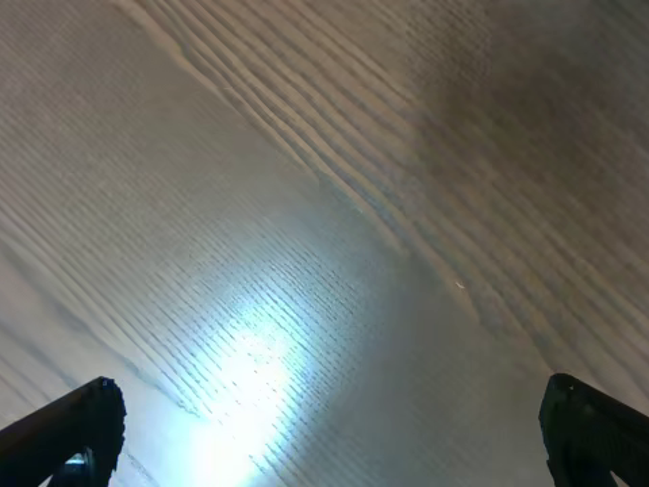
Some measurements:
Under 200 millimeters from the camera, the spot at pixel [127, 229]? no
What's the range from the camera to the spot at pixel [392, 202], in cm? 28.2 centimeters
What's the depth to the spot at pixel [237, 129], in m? 0.292 meters
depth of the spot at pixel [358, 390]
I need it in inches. 11.6 inches
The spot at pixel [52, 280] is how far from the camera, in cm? 32.0 centimeters
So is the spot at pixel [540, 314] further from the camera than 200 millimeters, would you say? yes
